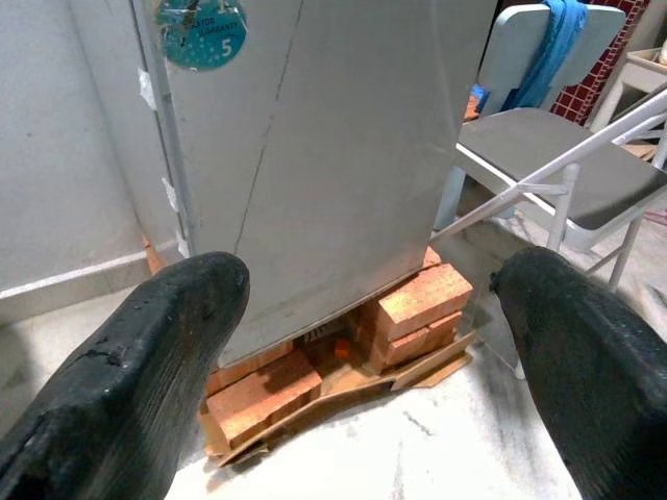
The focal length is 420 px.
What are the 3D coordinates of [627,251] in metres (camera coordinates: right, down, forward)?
(0.725, 0.018, 1.046)

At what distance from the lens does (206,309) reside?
82 millimetres

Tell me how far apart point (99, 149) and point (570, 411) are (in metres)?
0.958

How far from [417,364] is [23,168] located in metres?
0.881

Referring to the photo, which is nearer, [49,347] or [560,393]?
[560,393]

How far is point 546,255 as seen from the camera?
0.299ft

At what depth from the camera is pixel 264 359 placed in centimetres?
84.8

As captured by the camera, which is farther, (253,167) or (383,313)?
(383,313)

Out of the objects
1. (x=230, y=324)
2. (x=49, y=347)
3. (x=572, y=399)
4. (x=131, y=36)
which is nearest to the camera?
(x=572, y=399)

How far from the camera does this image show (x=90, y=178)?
2.885 feet

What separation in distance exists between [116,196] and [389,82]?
69.0 centimetres

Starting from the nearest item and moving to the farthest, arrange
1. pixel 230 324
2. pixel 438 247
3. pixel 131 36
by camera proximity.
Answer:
1. pixel 230 324
2. pixel 131 36
3. pixel 438 247

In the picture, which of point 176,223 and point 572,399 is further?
point 176,223

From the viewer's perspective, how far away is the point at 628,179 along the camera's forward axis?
84.3 centimetres

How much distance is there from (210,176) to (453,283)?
1.977ft

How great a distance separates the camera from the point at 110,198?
92.1 centimetres

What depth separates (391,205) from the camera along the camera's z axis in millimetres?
666

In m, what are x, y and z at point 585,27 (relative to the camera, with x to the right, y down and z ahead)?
(0.567, -0.489, 0.959)

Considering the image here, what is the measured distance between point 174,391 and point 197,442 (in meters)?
0.852

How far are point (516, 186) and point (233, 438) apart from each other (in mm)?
675

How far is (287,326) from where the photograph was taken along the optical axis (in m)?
0.689

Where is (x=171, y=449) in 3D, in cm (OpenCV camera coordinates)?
(-2.7, 3.4, 7.1)

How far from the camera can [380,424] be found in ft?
2.795
